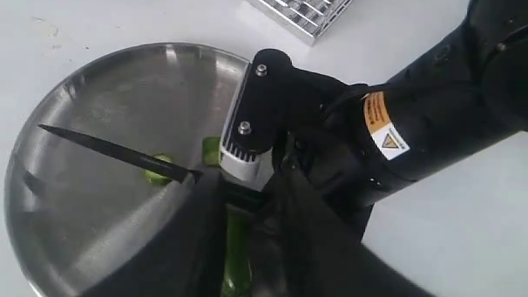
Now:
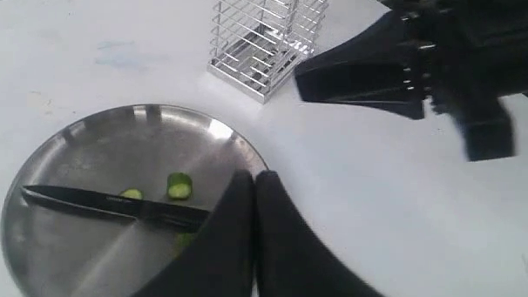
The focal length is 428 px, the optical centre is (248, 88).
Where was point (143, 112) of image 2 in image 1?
[171, 53]
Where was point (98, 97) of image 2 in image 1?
[115, 29]
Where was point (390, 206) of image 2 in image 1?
[460, 183]
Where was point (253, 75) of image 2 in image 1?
[299, 7]
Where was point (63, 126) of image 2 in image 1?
[76, 67]
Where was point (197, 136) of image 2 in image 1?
[235, 85]
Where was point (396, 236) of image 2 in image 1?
[466, 220]
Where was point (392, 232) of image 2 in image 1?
[462, 214]
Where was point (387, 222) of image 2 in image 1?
[456, 202]
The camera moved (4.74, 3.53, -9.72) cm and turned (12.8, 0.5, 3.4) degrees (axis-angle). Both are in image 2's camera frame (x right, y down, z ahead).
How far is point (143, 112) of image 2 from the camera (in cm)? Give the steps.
In image 1: (171, 53)
Lens distortion: small
With the camera's turn undone = (171, 53) rotated by (-12.8, -0.5, -3.4) degrees = (167, 154)
Parallax in y = 154 - 112 = 42 px
Pixels from centre = 154 - 88 = 66 px
Depth = (focal length * move down - pixels from centre * move ahead) / parallax = (428 * 3.53 - 66 * (-9.72)) / 42 = (1510.84 - (-641.52)) / 42 = 2152.36 / 42 = 51.2 cm
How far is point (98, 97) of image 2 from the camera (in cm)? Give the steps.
In image 1: (115, 29)
Lens distortion: small
With the camera's turn undone = (115, 29) rotated by (-12.8, -0.5, -3.4) degrees = (111, 133)
Parallax in y = 133 - 97 = 36 px
Pixels from centre = 133 - 88 = 45 px
Depth = (focal length * move down - pixels from centre * move ahead) / parallax = (428 * 3.53 - 45 * (-9.72)) / 36 = (1510.84 - (-437.4)) / 36 = 1948.24 / 36 = 54.1 cm
